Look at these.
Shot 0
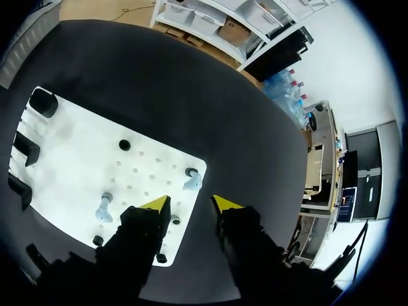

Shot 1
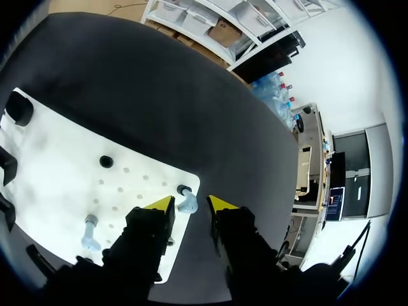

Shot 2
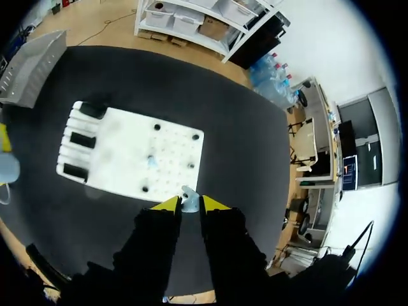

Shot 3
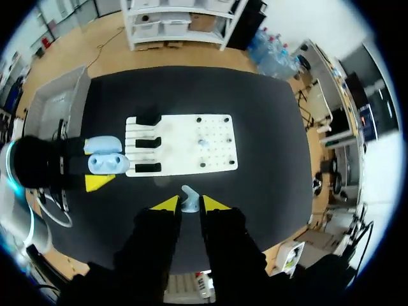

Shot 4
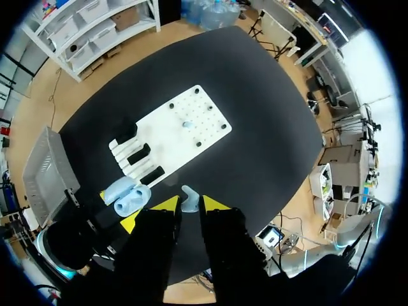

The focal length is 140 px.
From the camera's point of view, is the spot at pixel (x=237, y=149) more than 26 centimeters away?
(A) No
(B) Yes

(B)

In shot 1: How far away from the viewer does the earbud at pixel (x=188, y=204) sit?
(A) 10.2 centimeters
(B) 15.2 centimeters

(A)

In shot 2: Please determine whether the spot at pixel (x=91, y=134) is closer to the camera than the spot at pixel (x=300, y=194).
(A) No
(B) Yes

(B)

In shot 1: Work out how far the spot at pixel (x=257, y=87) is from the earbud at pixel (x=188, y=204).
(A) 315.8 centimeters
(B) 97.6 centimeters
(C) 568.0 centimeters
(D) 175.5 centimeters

(D)

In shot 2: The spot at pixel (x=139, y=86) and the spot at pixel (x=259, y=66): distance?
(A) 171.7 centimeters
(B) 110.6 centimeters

(A)

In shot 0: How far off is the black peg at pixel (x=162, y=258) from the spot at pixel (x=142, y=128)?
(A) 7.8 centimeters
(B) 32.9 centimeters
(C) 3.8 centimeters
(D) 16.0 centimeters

(D)

